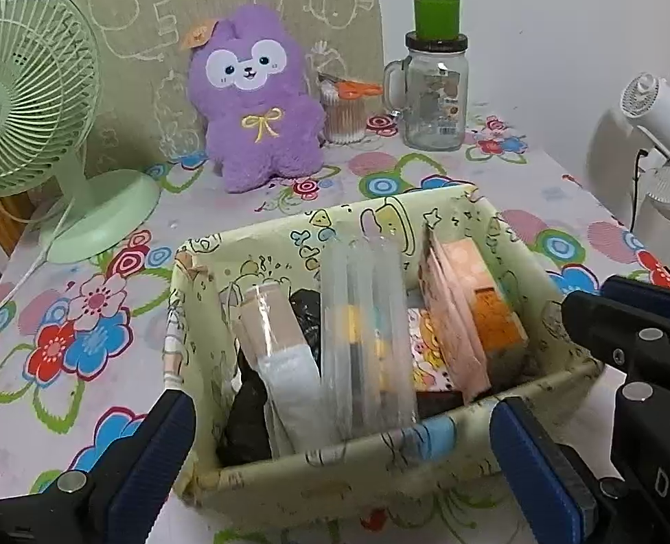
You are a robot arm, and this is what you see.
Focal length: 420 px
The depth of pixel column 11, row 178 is 30.3 cm.
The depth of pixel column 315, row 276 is 27.5 cm.
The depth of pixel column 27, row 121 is 27.1 cm.
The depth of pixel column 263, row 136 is 43.0 cm.
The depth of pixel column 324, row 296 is 21.0 cm.
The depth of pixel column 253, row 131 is 42.8 cm.
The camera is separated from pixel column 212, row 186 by 48.3 cm.
